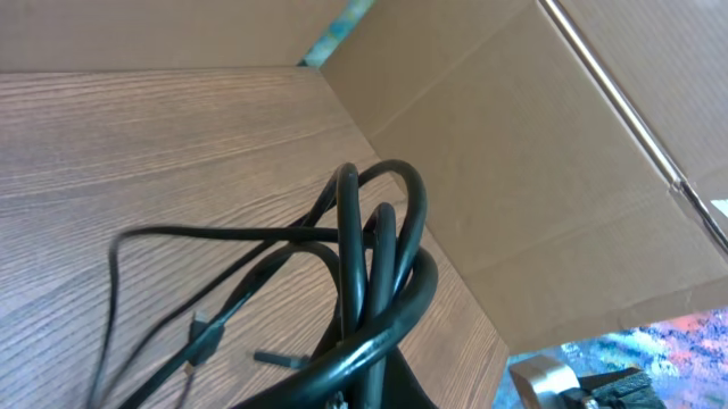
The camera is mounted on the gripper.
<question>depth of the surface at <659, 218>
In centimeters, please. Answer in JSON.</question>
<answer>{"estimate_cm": 61.0}</answer>
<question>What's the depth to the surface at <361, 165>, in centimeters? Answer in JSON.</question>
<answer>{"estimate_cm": 79.8}</answer>
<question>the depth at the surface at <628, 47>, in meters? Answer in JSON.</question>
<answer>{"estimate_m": 0.564}</answer>
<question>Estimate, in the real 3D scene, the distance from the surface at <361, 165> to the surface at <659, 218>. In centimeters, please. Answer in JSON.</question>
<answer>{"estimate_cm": 54.4}</answer>
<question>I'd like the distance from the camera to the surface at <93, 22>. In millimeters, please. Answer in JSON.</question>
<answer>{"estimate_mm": 432}</answer>
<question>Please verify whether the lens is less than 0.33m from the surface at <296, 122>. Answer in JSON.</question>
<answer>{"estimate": false}</answer>
